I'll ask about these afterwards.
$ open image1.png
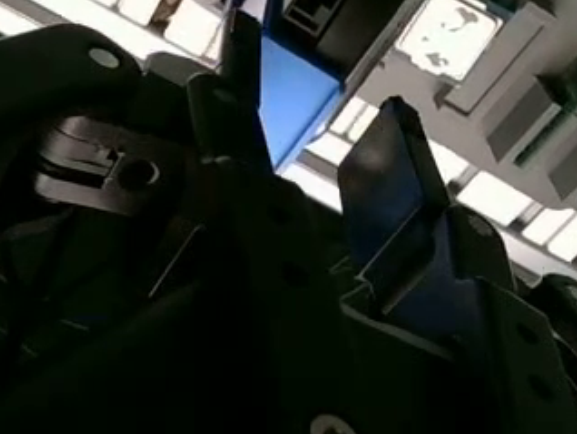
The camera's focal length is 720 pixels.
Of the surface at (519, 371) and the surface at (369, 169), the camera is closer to the surface at (519, 371).
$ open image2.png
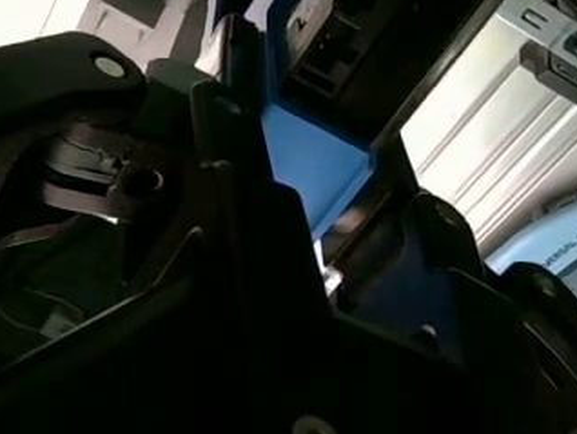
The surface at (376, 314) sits 12.1 centimetres from the camera.
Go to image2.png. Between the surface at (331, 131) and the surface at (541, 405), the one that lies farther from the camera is the surface at (331, 131).
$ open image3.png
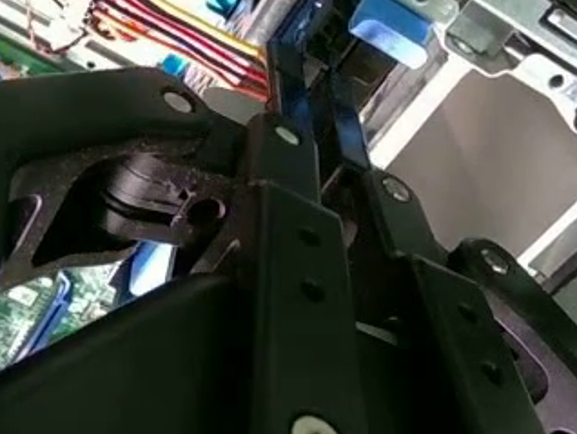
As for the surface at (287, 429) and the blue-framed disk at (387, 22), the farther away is the blue-framed disk at (387, 22).
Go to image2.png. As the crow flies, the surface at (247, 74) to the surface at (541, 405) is 7.5 centimetres.
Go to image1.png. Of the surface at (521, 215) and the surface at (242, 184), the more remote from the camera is the surface at (521, 215).
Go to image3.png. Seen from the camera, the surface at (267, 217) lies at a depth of 9.4 centimetres.
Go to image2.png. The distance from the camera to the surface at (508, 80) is 51.5 centimetres.
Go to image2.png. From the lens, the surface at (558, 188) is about 57.1 centimetres away.
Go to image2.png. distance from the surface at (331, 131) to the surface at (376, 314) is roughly 3.5 centimetres
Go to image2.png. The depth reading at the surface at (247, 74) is 13.3 centimetres.
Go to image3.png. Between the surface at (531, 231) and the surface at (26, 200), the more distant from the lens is the surface at (531, 231).
